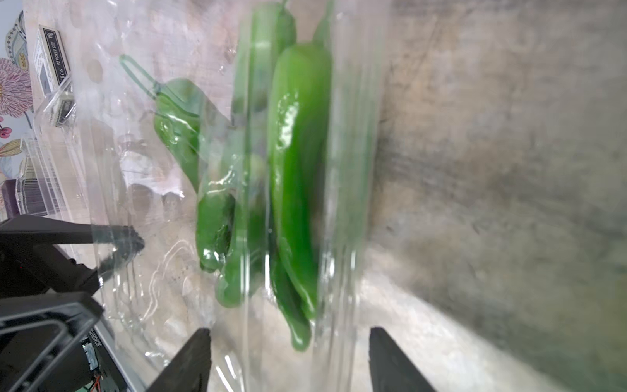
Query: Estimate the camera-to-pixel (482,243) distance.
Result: 10.0 centimeters
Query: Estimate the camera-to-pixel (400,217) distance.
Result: 11.4 centimeters
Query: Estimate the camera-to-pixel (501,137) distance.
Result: 9.4 centimeters
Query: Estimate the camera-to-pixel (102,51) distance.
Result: 24.1 centimeters
